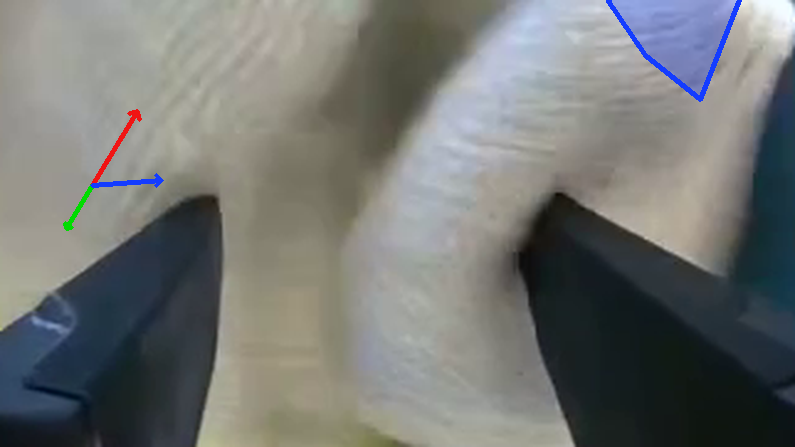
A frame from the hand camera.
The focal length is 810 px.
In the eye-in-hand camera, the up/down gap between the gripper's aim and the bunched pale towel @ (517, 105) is 2.1 cm up.
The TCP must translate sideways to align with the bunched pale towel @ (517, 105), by 1.4 cm to the right.
